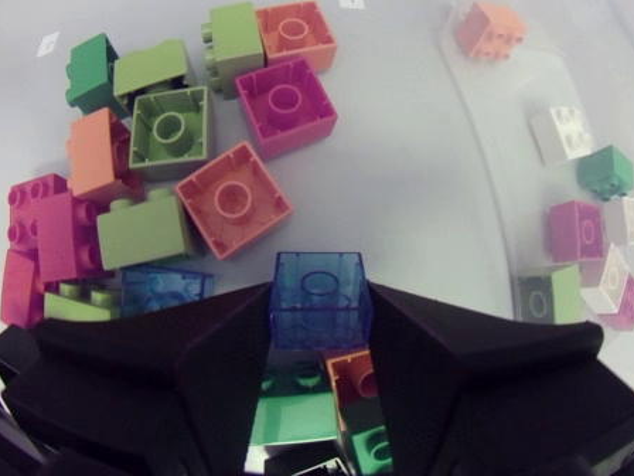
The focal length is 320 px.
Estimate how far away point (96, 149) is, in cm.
9.5
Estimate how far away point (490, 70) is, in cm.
16.7
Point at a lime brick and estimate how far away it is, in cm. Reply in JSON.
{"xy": [234, 53], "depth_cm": 11.1}
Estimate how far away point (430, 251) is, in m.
0.14
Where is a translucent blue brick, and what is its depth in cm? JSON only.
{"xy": [319, 310], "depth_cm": 9.4}
